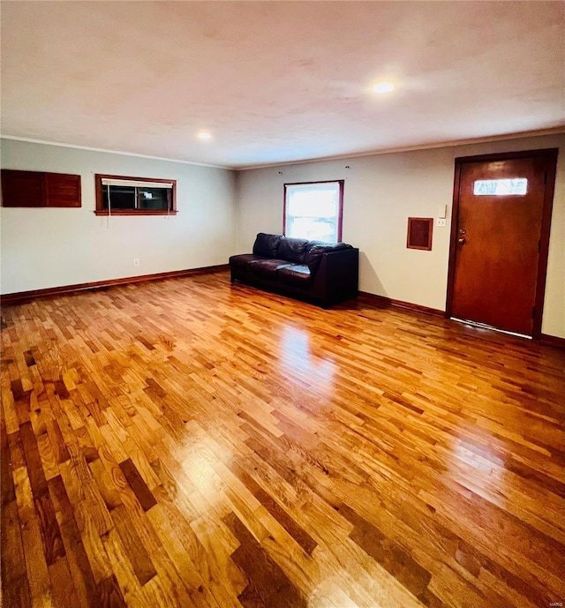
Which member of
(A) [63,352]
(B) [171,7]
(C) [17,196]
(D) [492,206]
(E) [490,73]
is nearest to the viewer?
(B) [171,7]

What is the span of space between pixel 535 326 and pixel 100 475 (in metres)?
4.54

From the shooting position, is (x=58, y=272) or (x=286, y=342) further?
(x=58, y=272)

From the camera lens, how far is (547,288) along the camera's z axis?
387 centimetres

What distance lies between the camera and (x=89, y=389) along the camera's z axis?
2.74 meters

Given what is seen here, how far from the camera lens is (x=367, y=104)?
9.64ft

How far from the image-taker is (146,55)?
2090 millimetres

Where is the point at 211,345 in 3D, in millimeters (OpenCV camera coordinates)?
(-759, 443, 3641)

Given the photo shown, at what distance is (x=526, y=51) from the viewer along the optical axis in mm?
1959

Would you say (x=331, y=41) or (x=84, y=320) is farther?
(x=84, y=320)

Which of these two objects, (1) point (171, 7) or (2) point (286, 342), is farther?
(2) point (286, 342)

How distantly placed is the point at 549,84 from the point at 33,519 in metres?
4.09

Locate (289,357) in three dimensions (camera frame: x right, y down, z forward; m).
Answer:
(0.07, 0.54, 3.40)

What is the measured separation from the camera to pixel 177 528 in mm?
1566

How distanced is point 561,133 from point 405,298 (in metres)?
2.58

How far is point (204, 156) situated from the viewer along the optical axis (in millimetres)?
6141

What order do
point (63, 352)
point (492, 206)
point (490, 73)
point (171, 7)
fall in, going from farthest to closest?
point (492, 206) > point (63, 352) > point (490, 73) > point (171, 7)

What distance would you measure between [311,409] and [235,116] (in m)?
2.90

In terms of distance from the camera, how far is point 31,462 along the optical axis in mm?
1952

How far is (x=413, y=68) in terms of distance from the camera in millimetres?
2184

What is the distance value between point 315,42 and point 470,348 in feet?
10.7

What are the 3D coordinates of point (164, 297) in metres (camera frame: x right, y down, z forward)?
(-1.91, -0.10, 5.52)

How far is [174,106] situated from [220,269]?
494cm
